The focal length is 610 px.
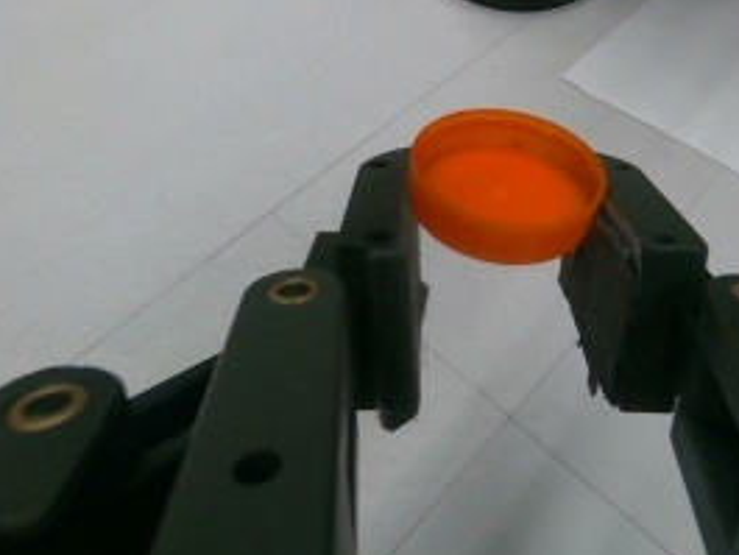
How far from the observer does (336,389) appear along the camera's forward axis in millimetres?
64

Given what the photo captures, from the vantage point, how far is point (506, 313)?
0.517 feet

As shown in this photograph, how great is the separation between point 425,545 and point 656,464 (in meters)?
0.056

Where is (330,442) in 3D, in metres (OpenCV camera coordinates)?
(-0.003, 0.015, 0.057)

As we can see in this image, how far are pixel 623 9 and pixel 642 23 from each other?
0.42 inches

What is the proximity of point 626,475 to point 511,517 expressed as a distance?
0.028 meters

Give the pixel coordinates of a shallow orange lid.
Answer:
(508, 196)

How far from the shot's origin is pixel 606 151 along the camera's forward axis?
0.182m

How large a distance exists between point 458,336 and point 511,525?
1.86 inches

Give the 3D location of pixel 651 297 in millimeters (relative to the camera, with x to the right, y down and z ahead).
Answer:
(40, 3, 81)

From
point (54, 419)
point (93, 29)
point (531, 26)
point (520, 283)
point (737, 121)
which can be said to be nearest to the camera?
point (54, 419)

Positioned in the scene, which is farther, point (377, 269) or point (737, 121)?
point (737, 121)

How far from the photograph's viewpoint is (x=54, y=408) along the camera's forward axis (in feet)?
0.216

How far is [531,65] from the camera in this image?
20.7 cm

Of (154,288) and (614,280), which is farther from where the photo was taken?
(154,288)

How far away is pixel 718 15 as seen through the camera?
211 millimetres

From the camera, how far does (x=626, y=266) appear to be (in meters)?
0.082

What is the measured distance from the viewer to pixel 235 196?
18.8 cm
